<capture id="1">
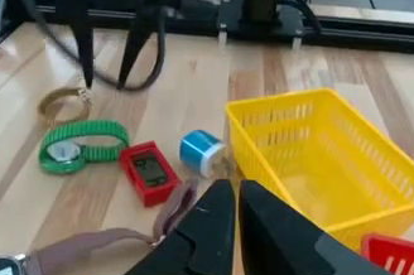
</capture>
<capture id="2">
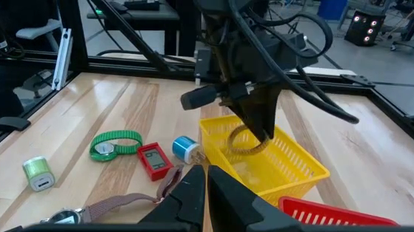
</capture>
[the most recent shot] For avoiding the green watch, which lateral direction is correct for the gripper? right
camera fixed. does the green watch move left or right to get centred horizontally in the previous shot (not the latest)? right
